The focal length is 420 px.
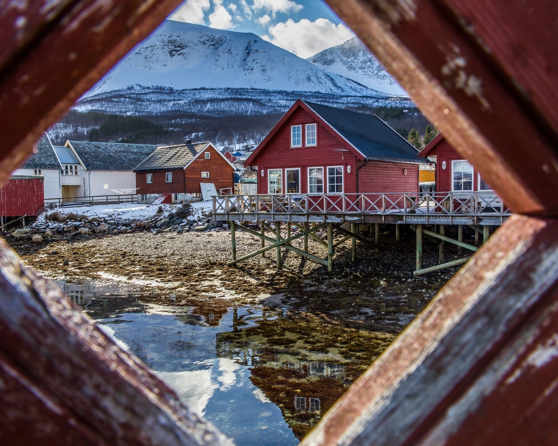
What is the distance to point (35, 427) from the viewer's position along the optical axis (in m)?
0.45

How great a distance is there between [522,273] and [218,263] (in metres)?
21.3

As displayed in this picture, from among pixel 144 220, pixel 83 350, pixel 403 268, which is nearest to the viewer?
pixel 83 350

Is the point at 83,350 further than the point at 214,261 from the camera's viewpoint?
No

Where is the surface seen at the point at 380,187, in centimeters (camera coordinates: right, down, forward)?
(522, -180, 2147)

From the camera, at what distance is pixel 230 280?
18703 mm

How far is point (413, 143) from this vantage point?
189ft

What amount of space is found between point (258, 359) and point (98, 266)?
581 inches

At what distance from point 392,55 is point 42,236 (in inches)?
1384

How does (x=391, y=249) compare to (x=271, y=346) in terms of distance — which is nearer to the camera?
(x=271, y=346)

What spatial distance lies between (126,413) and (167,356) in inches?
452

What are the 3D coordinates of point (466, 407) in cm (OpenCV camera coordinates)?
(22, 22, 50)

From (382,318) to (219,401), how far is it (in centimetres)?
628

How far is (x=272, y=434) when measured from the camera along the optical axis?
7621 mm

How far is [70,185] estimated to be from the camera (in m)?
46.2

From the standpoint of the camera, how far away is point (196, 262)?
2184 centimetres

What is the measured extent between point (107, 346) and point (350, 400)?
325mm

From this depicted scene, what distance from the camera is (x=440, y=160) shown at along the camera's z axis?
731 inches

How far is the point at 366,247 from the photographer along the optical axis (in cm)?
2105

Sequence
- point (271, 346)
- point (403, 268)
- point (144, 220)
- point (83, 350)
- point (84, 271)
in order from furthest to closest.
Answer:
1. point (144, 220)
2. point (84, 271)
3. point (403, 268)
4. point (271, 346)
5. point (83, 350)

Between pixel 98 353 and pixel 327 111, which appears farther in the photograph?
pixel 327 111

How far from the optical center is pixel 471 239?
18625 mm

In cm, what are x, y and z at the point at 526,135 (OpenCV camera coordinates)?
(30, -10, 50)
